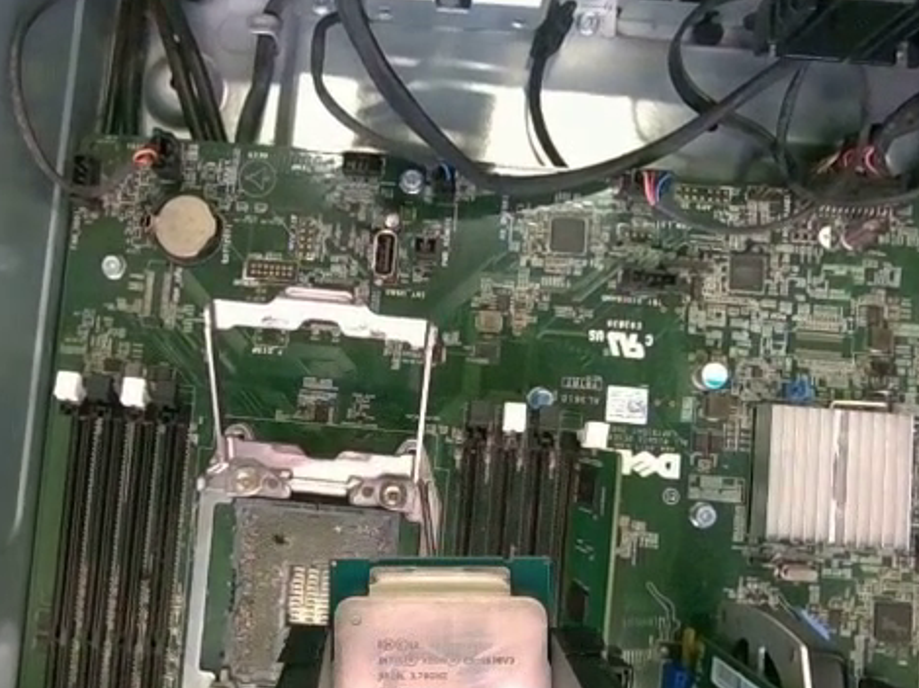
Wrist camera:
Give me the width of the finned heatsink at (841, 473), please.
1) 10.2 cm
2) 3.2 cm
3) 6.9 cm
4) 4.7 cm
4
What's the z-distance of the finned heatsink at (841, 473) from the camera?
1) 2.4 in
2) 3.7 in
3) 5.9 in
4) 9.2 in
4
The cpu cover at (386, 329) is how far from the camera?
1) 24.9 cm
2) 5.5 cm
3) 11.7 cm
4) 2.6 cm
1
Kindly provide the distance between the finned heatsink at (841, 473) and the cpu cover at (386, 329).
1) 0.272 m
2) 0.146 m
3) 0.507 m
2
